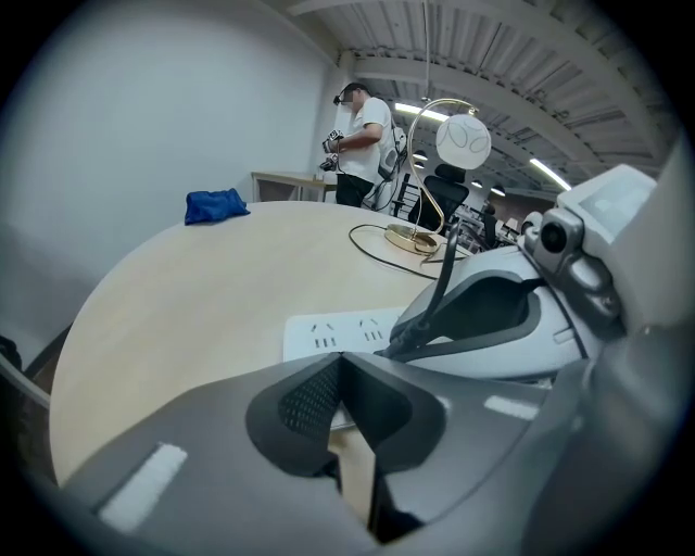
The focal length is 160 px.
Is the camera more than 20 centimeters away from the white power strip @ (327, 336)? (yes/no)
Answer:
No.
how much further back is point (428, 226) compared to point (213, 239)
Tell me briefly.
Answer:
by 118 centimeters
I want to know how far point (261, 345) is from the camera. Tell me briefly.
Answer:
About 13 centimeters.
